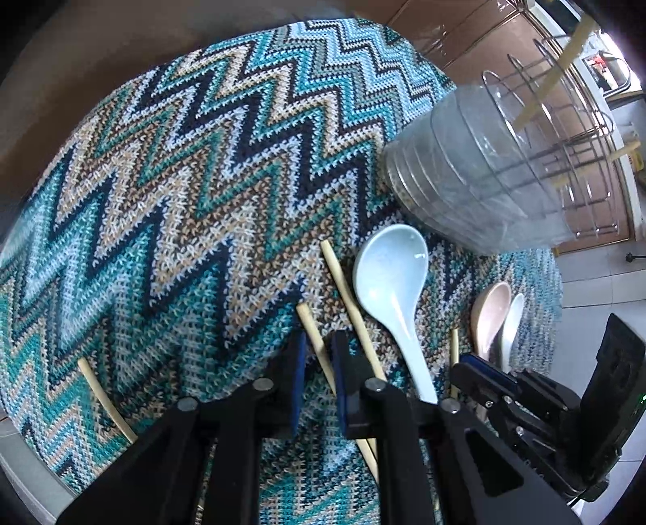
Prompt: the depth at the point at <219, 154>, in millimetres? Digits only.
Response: 114

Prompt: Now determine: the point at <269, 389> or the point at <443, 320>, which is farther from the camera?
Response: point at <443, 320>

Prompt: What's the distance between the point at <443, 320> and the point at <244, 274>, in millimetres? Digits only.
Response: 135

